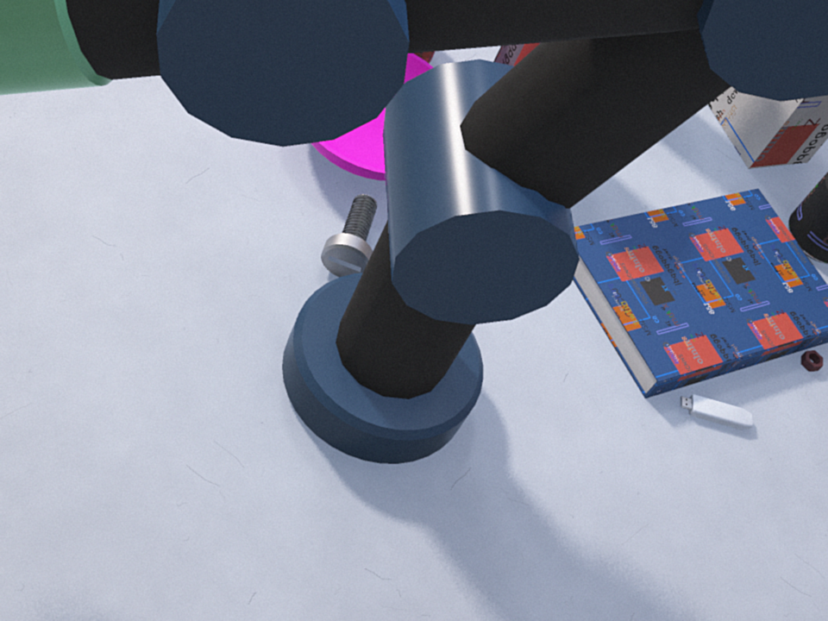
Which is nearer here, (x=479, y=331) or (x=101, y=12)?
(x=101, y=12)

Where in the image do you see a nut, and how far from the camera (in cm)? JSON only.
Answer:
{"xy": [814, 359], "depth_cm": 82.9}

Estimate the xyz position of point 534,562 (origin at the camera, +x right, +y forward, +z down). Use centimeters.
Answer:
(6.6, 67.3, 13.9)

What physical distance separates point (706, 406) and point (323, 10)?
457 mm

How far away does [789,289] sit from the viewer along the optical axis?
2.746 ft

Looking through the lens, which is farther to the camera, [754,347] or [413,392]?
[754,347]

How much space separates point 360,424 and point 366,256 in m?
0.120

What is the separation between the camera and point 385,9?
0.397m

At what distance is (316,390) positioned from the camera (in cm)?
65.4

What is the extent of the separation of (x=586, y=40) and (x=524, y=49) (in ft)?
0.951

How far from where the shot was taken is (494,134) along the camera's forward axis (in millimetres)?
529

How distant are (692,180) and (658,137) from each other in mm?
402

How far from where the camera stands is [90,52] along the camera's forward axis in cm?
43.0

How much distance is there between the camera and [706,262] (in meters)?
0.827

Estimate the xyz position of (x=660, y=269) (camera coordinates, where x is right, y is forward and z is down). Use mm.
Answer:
(162, 809, -27)

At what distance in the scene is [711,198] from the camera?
0.866m

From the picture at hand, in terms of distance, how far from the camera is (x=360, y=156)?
804 mm

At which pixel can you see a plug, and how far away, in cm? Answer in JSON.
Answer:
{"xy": [717, 411], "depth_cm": 76.9}

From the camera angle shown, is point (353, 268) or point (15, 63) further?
point (353, 268)
